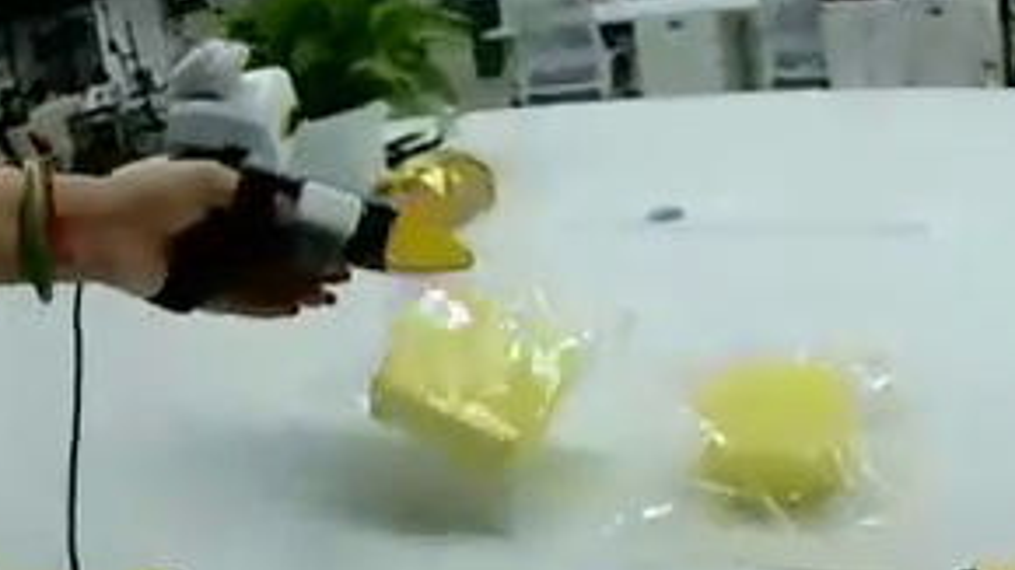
If the lens is focused on the yellow silicone block at (477, 375), should I tell the photographer to turn the focus farther or nearer to sharpen the potted plant at (355, 36)?
A) farther
B) nearer
A) farther
Would a stick that only spans the distance from the camera to the potted plant at (355, 36) be long enough to touch the yellow silicone block at (477, 375) from the camera?
A) yes
B) no
A) yes
